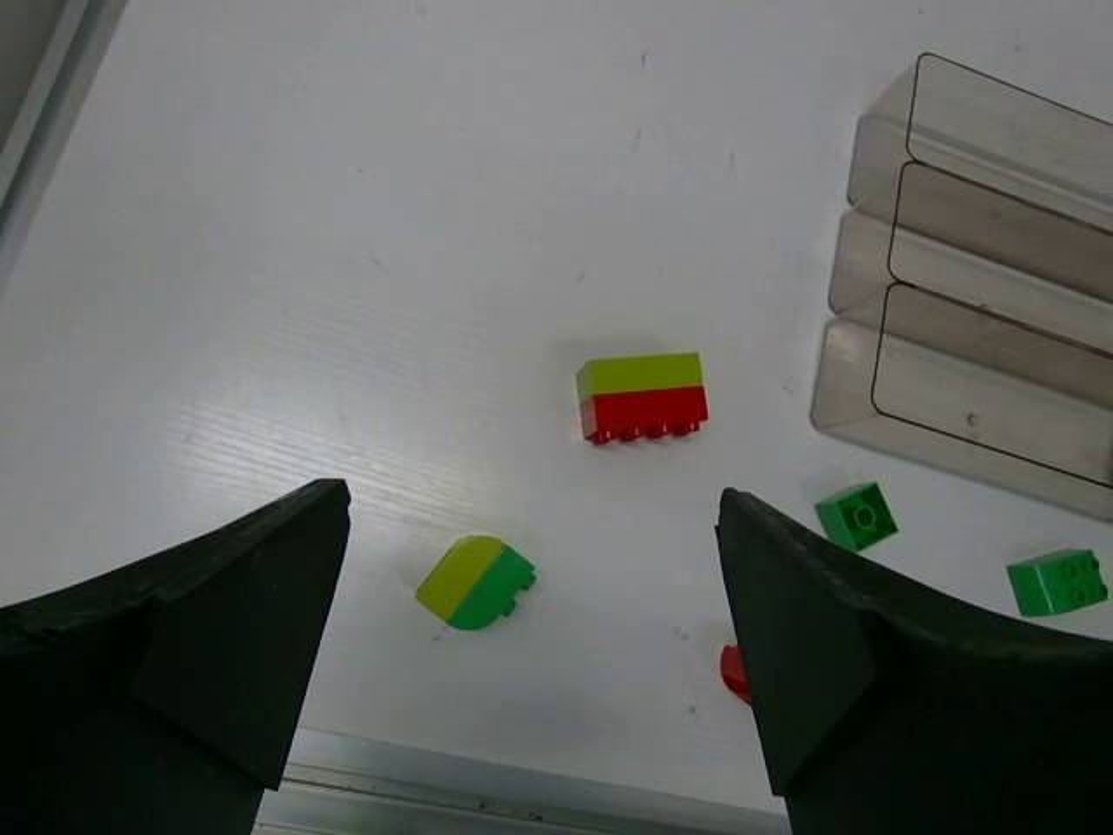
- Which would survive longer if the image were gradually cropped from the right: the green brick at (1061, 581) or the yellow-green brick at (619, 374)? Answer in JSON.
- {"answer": "the yellow-green brick"}
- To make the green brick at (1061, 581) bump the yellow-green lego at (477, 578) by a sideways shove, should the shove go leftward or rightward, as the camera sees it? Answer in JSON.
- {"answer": "leftward"}
